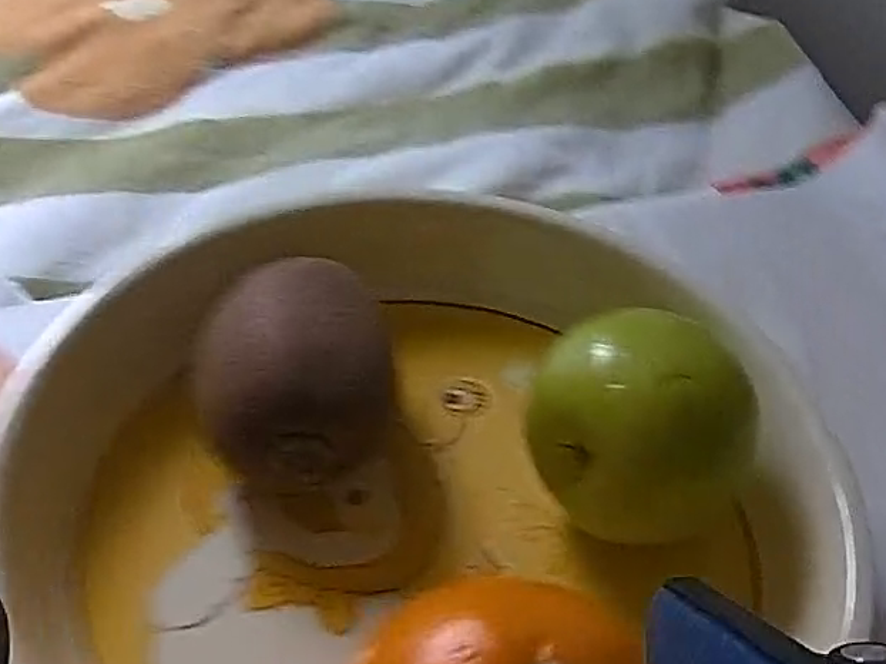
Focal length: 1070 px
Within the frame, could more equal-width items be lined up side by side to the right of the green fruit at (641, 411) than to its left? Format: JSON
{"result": "no"}
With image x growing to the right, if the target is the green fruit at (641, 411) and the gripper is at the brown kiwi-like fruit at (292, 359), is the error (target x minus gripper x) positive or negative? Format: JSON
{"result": "positive"}
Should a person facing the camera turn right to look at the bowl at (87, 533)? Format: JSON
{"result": "yes"}
